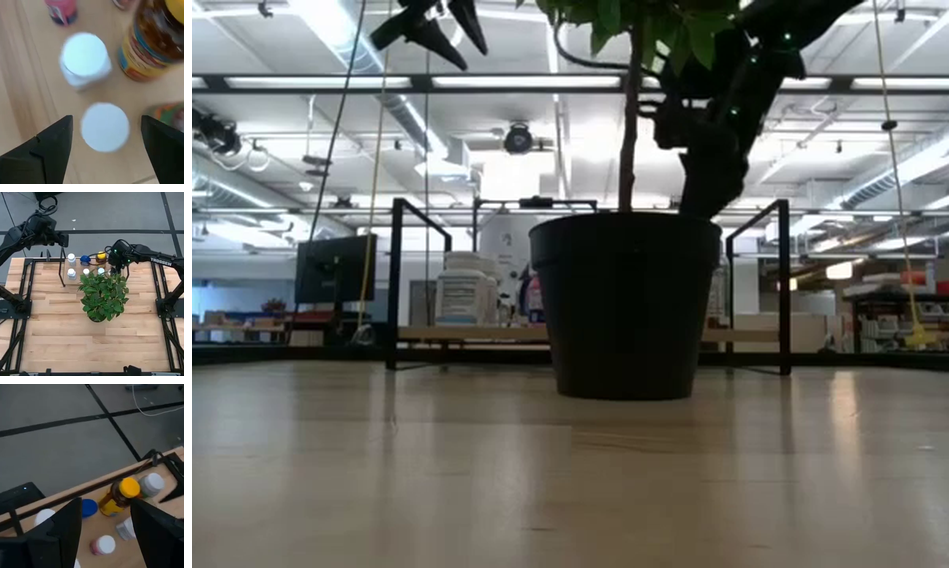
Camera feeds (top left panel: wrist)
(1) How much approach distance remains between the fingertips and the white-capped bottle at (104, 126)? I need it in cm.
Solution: I'd say 4.1 centimeters.
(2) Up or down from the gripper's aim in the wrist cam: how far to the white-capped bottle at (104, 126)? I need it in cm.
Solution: Move 3.1 centimeters down.
